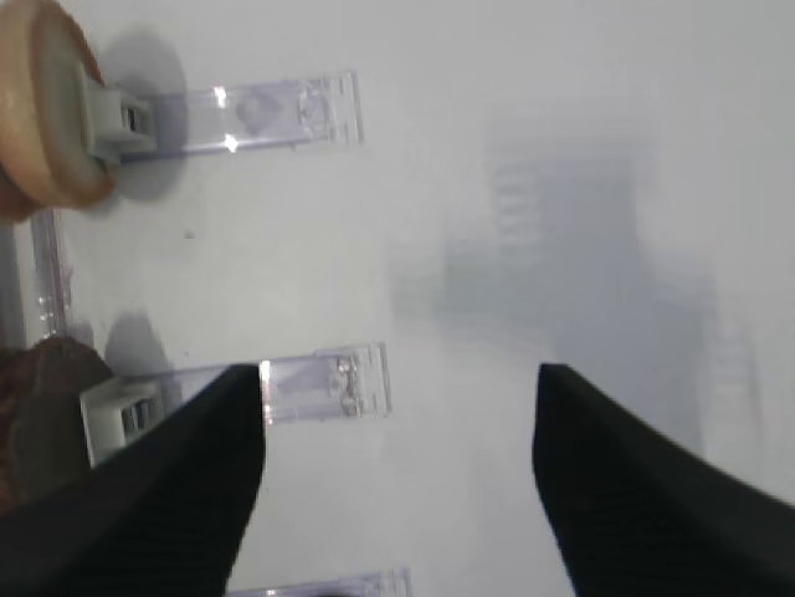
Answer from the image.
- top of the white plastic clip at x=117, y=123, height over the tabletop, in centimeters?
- It reaches 4 centimetres.
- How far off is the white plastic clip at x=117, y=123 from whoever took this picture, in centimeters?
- 29 centimetres.
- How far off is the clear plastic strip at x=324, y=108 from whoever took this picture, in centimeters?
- The clear plastic strip at x=324, y=108 sits about 32 centimetres away.
